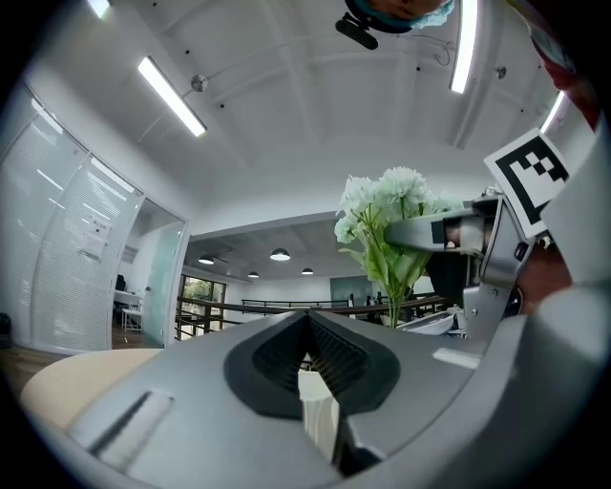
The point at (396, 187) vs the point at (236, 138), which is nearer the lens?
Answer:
Pretty sure it's the point at (396, 187).
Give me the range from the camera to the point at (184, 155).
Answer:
2.10 meters from the camera.
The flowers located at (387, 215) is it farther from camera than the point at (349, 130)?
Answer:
no
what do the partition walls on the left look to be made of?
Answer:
glass
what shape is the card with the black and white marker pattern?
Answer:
square
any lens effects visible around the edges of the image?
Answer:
Yes, it's a wide fisheye view with strong distortion and dark, vignetted corners.
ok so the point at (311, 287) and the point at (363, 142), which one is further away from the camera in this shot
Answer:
The point at (311, 287) is the farther one.
